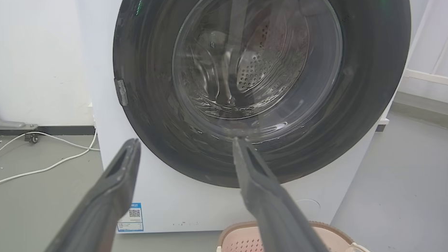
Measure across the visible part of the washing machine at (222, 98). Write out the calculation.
Real size ≈ 55.6 cm
Endpoints: (91, 98), (391, 98)
Size in pixels = 391 - 91 = 300 px
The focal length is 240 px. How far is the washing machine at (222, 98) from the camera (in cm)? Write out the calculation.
Distance from the camera = focal length × real size / size in pixels = 240 × 55.6 / 300 = 44.5 cm
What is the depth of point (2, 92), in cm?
104.5
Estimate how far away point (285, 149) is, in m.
0.494
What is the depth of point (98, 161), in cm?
100.2
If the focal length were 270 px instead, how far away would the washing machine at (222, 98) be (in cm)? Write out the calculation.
Distance from the camera = focal length × real size / size in pixels = 270 × 55.6 / 300 = 50.0 cm
